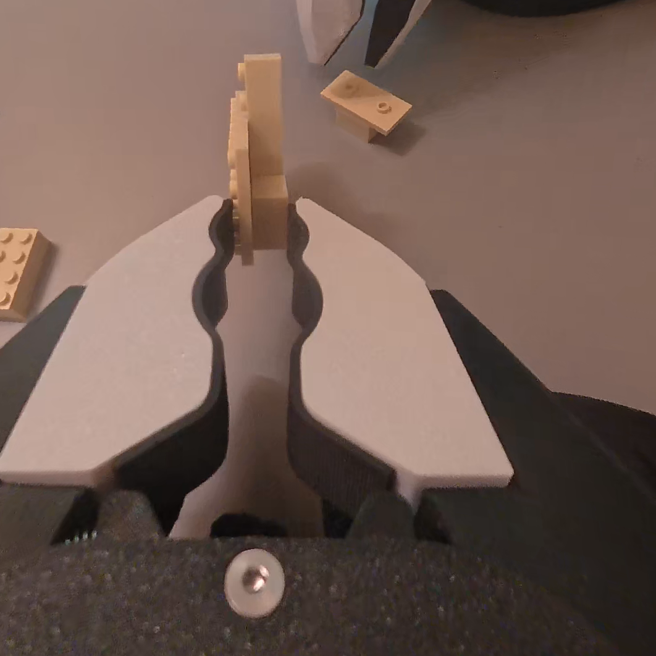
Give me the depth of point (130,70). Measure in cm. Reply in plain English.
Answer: Point (130,70) sits 20.8 cm from the camera.
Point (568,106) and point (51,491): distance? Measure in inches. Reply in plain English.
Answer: The segment joining point (568,106) and point (51,491) has a length of 8.5 in.
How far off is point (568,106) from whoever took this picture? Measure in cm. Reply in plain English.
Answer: The distance from the camera to point (568,106) is 19.8 cm.
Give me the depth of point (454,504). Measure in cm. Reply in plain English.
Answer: Along the camera's viewing axis, point (454,504) is 6.8 cm out.
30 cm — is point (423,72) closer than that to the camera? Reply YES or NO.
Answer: YES
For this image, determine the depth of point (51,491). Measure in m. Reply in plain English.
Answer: Seen from the camera, point (51,491) lies at a depth of 0.061 m.
